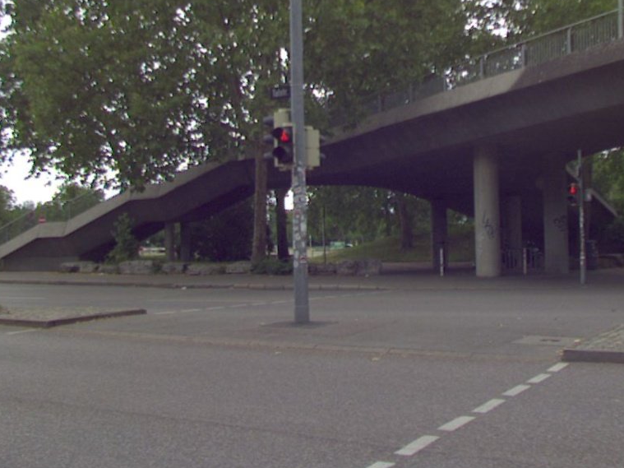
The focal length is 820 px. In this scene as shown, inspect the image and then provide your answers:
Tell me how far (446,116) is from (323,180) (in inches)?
316

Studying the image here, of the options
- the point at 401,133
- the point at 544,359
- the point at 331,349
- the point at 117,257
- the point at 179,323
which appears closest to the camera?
the point at 544,359

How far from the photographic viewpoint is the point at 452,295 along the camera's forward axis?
20964 millimetres

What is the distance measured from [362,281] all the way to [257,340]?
15267 millimetres

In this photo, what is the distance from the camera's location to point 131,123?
26.7 meters

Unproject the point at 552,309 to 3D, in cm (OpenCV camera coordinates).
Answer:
(456, 139, 1547)

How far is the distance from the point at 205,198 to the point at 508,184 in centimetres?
1316

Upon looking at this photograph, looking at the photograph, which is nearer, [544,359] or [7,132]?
[544,359]

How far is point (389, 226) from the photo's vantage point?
65.8m

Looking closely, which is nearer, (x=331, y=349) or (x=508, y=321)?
(x=331, y=349)

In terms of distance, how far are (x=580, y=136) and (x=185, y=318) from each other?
1613 cm

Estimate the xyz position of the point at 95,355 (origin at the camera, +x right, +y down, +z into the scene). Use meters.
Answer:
(-2.71, 1.49, 10.42)

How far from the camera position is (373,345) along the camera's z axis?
10303 mm

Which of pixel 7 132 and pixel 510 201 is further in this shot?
pixel 7 132

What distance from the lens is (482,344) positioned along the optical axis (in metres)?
10.1

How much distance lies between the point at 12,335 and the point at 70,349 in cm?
201

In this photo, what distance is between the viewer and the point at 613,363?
28.0ft

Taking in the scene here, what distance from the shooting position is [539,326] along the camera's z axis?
12.3 meters

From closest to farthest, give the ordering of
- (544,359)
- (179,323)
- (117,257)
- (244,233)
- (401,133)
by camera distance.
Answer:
(544,359) < (179,323) < (401,133) < (117,257) < (244,233)

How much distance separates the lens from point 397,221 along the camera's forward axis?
207 feet

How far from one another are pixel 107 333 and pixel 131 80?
15.0 metres

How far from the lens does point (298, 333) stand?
11.3 meters

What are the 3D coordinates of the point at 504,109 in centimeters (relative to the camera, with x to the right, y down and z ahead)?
(567, -355, 2387)
